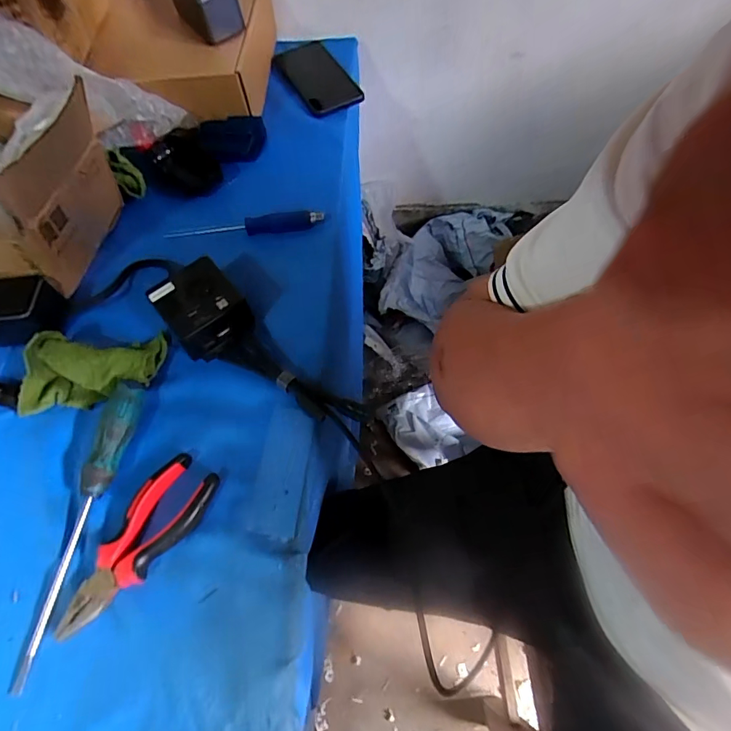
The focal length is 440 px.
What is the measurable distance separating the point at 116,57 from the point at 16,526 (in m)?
0.59

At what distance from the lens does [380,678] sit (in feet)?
2.69

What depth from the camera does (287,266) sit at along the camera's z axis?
504mm

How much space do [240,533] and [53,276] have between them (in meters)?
0.34

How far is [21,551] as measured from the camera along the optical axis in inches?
13.81

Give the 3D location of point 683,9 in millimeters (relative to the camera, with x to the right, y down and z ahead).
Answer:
(479, -534, 704)

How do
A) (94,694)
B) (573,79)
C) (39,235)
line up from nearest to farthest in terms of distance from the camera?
1. (94,694)
2. (39,235)
3. (573,79)

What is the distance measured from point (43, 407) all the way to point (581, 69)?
0.93 meters

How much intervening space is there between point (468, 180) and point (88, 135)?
28.30 inches

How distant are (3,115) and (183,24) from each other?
10.43 inches

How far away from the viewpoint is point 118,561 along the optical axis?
0.33 metres

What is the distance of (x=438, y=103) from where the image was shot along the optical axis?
2.596ft

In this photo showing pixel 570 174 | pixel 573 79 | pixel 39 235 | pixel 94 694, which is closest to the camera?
pixel 94 694

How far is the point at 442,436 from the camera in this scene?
1008mm

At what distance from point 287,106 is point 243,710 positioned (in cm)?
67.1

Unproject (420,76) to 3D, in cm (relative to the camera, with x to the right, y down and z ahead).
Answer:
(8.8, -46.5, 73.3)

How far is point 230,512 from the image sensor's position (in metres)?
0.36

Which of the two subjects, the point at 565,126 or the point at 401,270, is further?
the point at 401,270

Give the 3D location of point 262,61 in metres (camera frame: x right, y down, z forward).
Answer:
(-0.158, -0.461, 0.684)

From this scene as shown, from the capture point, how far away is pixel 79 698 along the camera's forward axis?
30.0cm

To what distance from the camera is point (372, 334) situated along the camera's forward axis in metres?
1.02

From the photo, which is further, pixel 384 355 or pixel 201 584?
pixel 384 355

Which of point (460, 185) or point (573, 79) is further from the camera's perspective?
point (460, 185)
